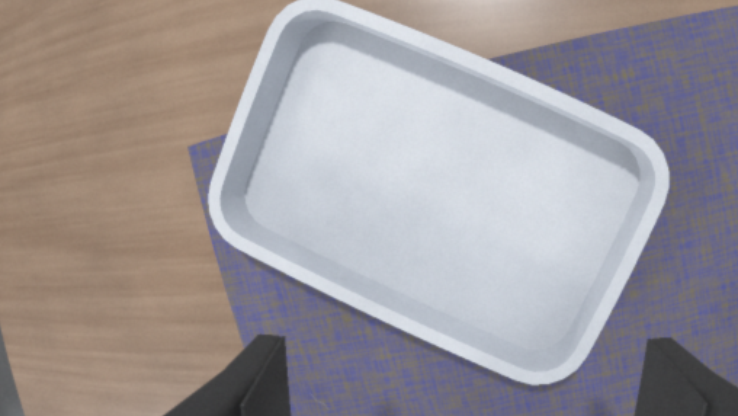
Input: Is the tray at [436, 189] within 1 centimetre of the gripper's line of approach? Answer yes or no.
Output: No.
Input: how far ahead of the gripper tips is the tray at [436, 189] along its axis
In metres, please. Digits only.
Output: 0.14
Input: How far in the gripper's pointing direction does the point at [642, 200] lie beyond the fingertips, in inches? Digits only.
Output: 4
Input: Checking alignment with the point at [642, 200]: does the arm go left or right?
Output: right
